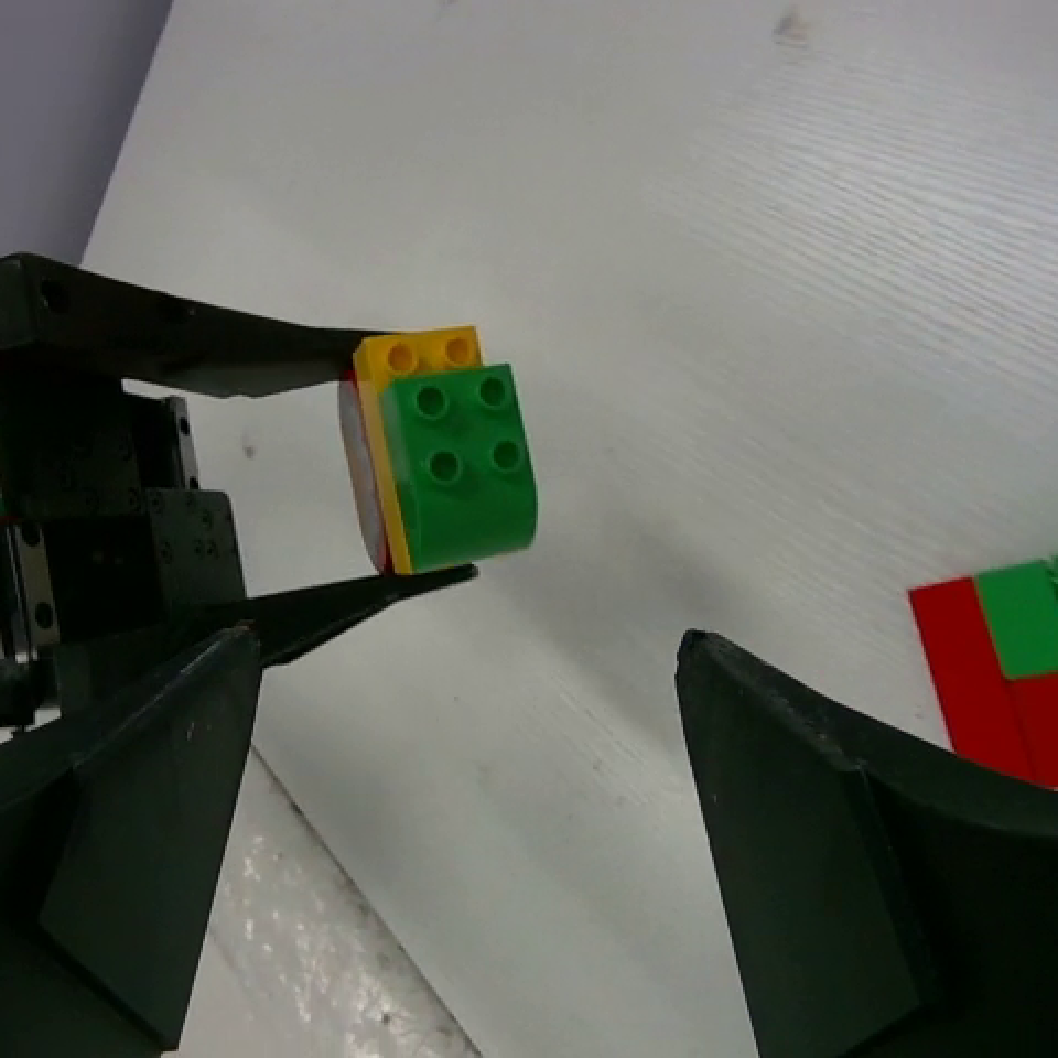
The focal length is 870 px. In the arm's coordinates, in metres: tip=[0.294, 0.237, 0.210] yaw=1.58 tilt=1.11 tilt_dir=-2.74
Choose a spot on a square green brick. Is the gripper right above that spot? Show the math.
Square green brick: pixel (455, 430)
Spot straight below the gripper: (829, 636)
Error right in the image ≈ -0.038 m
Error up in the image ≈ 0.050 m
Image right, in the arm's axes = (cos(yaw), sin(yaw)) = (cos(1.58), sin(1.58)) = (-0.009, 1.000)
Image up, in the arm's axes = (-sin(yaw), cos(yaw)) = (-1.000, -0.009)
Move = error right * image right + error up * image up = -0.038 * (-0.009, 1.000) + 0.050 * (-1.000, -0.009) = (-0.050, -0.038) m
Target = tip + move = (0.294, 0.237) + (-0.050, -0.038) = (0.244, 0.199) m
Length of the move = sqrt((-0.050)^2 + (-0.038)^2) = 0.063 m
Lined up (within 0.02 m)? 0.063 >= 0.02, so no
